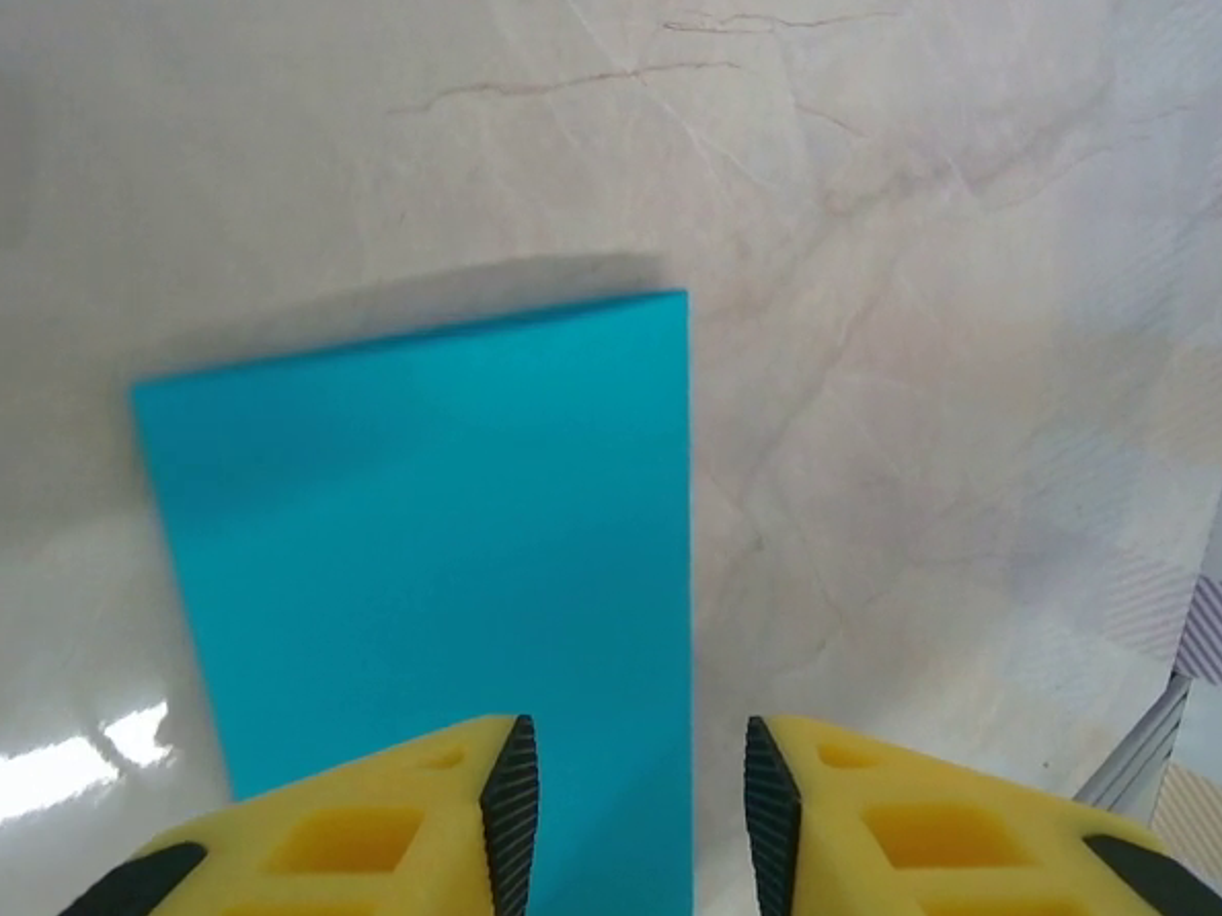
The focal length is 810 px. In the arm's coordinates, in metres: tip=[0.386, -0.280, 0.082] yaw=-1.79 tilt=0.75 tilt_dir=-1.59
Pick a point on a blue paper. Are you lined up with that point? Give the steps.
Blue paper: pixel (428, 530)
Where the gripper would land if it went straight down: (406, 587)
Error right in the picture: about 0.005 m
Error up in the picture: about 0.009 m
Picture right, in the arm's axes = (cos(yaw), sin(yaw)) = (cos(-1.79), sin(-1.79)) = (-0.217, -0.976)
Picture up, in the arm's axes = (-sin(yaw), cos(yaw)) = (0.976, -0.217)
Move = error right * picture right + error up * picture up = 0.005 * (-0.217, -0.976) + 0.009 * (0.976, -0.217) = (0.008, -0.007) m
New position = tip + move = (0.386, -0.280) + (0.008, -0.007) = (0.394, -0.287) m
Distance to move = sqrt(0.008^2 + (-0.007)^2) = 0.011 m
Lined up (within 0.02 m)? 0.011 < 0.02, so yes
